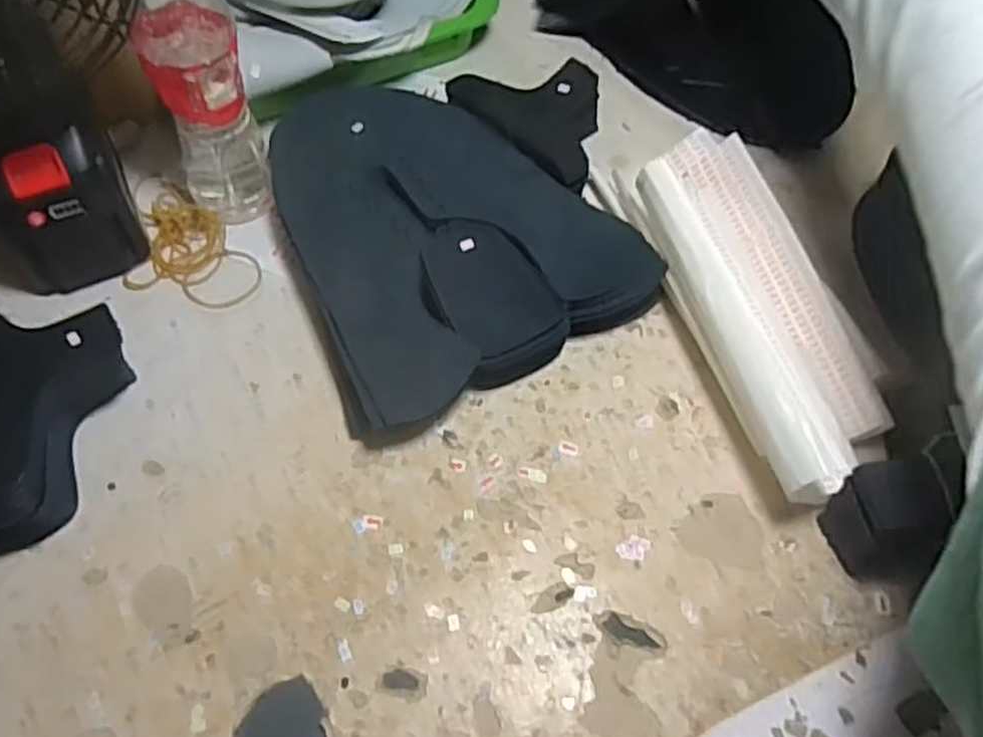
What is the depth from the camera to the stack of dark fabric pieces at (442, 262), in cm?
49.0
